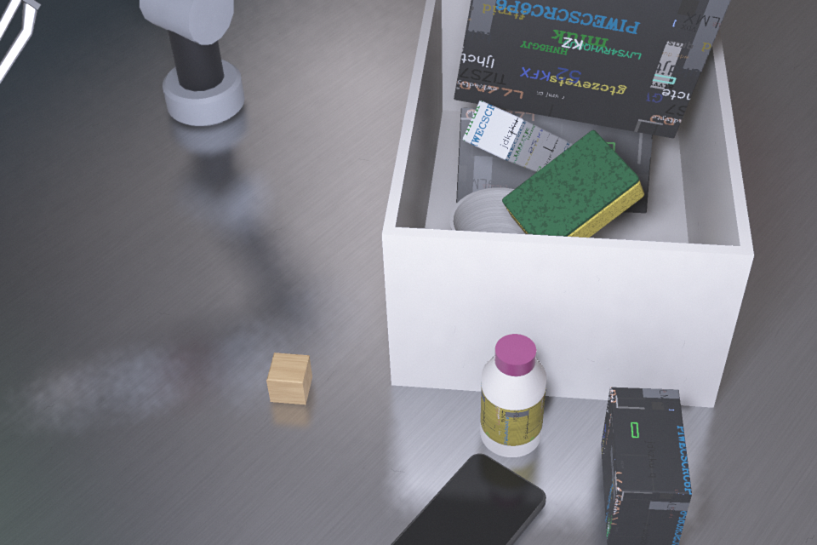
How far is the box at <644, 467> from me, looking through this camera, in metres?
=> 0.765m
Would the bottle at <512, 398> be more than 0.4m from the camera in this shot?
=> yep
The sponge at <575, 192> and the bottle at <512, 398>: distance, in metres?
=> 0.179m
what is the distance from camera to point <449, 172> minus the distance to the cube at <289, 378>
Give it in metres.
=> 0.215m
